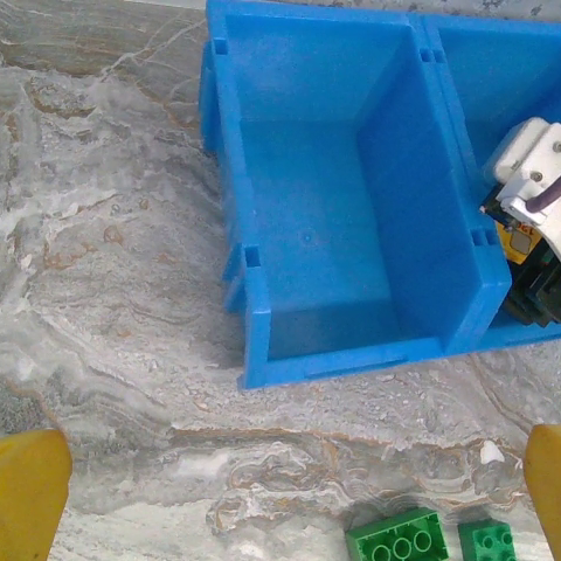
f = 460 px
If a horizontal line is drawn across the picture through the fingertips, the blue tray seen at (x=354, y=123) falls above it.
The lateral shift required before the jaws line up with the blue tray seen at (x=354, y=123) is 2.1 inches right.
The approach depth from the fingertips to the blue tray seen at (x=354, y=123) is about 14.5 inches.
